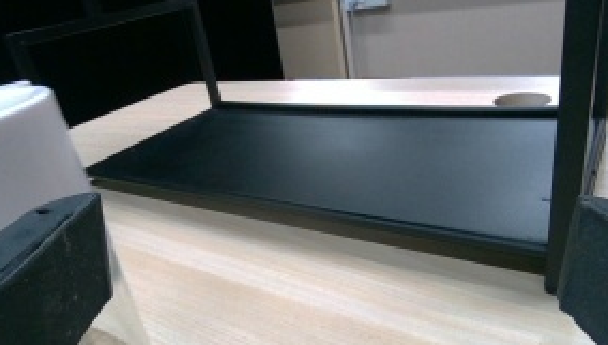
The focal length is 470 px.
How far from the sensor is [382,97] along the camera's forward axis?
553mm

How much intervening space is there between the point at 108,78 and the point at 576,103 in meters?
1.456

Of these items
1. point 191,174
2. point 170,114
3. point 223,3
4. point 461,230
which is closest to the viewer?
point 461,230

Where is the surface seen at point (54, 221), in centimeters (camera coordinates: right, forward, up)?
(-4.2, 7.7, -0.8)

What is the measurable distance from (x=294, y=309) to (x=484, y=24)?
5.036 ft

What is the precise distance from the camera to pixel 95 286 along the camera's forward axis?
3.42 inches

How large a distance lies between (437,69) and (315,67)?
47.3 cm

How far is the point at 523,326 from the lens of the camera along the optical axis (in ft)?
0.649

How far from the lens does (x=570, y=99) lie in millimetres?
177

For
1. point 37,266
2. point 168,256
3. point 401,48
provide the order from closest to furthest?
point 37,266, point 168,256, point 401,48

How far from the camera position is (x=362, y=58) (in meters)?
1.755

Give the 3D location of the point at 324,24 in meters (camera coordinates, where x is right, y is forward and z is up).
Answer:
(0.074, 1.753, 0.554)

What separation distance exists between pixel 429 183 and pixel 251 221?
0.402 feet

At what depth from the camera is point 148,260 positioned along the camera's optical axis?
291 mm

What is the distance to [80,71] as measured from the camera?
4.445ft

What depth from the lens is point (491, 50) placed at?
1.563 meters

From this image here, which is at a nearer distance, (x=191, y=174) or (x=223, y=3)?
(x=191, y=174)

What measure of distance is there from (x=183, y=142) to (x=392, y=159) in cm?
22.8

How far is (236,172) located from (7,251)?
12.30 inches

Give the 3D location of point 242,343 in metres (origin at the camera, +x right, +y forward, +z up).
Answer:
(-0.028, 0.212, -0.079)

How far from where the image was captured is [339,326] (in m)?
0.213

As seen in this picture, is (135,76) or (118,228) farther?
(135,76)

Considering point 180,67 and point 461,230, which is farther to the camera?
point 180,67
